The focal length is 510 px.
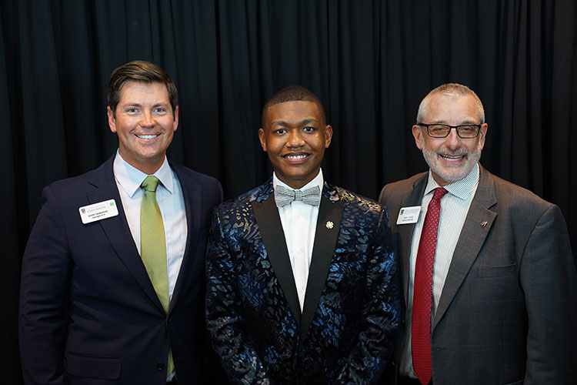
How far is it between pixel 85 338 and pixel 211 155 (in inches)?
50.9

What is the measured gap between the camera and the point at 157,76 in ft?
7.68

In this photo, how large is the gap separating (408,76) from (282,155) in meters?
1.59

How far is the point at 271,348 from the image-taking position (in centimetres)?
212

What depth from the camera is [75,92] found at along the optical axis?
9.32 ft

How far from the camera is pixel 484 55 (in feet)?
11.0

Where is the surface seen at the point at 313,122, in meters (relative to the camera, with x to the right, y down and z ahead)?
(0.11, -0.30, 2.21)

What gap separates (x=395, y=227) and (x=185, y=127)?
1.39m

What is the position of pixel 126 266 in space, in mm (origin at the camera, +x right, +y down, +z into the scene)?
(-699, 321, 2188)

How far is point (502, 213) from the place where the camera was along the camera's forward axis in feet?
7.36

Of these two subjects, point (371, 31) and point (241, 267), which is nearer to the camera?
point (241, 267)

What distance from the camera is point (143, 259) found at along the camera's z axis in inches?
88.6

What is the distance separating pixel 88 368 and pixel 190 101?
1590 mm

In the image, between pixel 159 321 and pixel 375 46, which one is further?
pixel 375 46

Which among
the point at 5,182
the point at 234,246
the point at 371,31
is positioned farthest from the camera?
the point at 371,31

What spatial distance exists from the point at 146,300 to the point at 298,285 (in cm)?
67

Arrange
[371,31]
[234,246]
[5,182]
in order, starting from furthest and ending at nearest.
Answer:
[371,31], [5,182], [234,246]

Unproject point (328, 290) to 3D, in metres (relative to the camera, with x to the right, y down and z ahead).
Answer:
(0.16, 0.41, 2.11)

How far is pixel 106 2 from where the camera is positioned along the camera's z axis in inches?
113

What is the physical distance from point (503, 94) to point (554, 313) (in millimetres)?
1698

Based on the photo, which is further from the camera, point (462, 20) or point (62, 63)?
point (462, 20)

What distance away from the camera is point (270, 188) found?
2285 mm

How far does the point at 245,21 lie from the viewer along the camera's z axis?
307 centimetres
